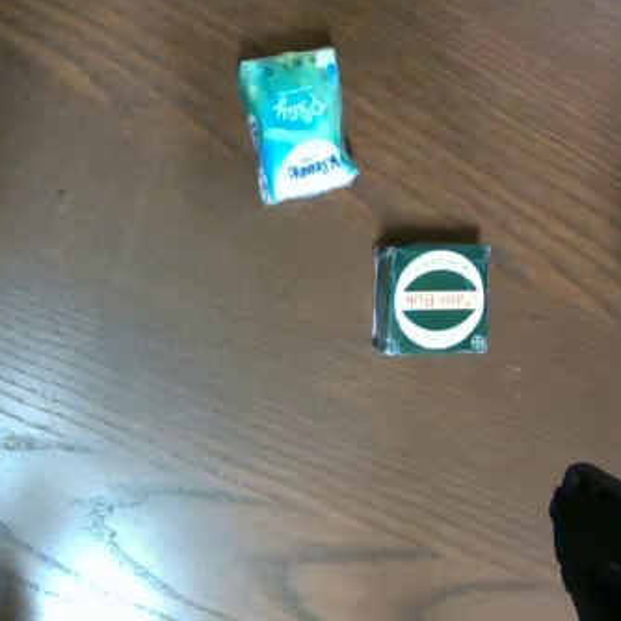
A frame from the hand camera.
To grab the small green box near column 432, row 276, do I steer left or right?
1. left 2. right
2
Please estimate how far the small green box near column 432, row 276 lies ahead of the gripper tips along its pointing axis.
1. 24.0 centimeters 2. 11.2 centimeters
1
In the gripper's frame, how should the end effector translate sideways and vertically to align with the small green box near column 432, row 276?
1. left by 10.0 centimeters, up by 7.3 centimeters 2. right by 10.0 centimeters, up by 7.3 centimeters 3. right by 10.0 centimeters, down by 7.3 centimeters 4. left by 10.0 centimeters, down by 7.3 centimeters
3
